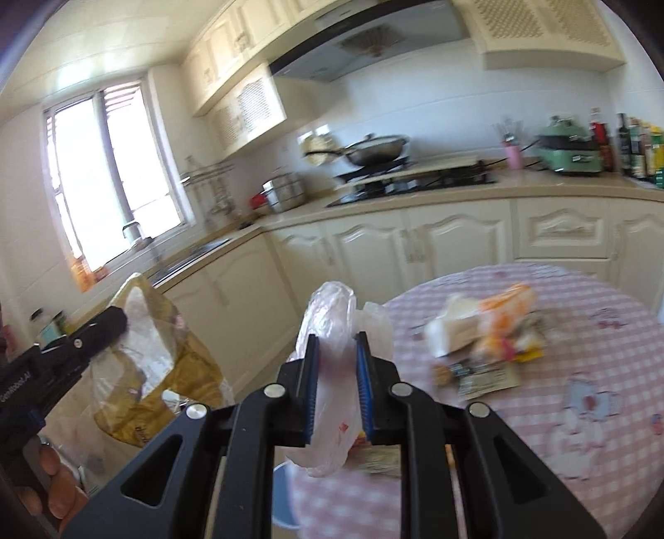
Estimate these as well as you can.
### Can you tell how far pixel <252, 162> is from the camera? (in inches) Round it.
Looks like 75in.

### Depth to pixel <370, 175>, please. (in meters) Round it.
Roughly 1.10m from the viewpoint.

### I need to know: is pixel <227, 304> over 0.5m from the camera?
yes

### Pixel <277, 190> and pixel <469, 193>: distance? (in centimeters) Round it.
~121cm

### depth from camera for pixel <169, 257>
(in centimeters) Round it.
That's 141cm.

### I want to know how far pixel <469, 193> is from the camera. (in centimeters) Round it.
Close to 73cm.

